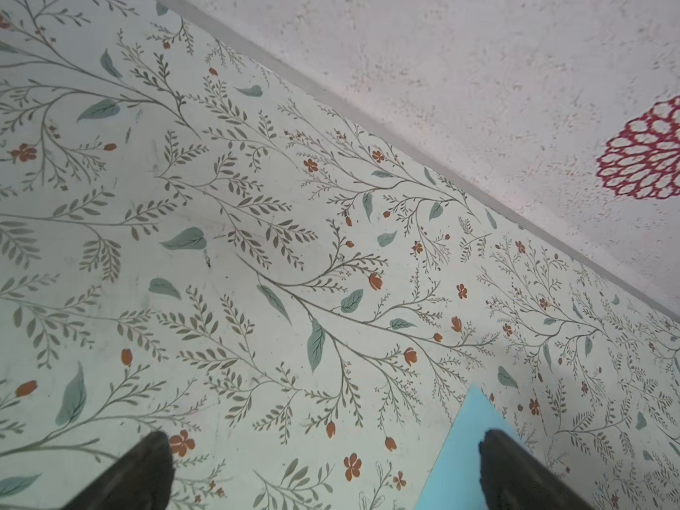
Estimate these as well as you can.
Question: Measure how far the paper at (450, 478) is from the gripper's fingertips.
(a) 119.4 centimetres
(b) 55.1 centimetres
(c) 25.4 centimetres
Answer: c

